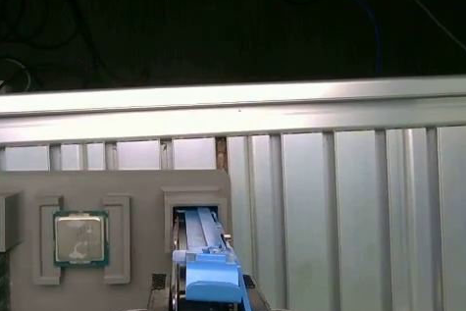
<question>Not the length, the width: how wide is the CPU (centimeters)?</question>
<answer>Looks like 3.6 cm.</answer>
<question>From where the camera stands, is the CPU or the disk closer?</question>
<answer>Pretty sure it's the disk.</answer>
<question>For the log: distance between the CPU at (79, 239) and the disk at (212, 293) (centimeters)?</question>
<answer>roughly 15.7 cm</answer>
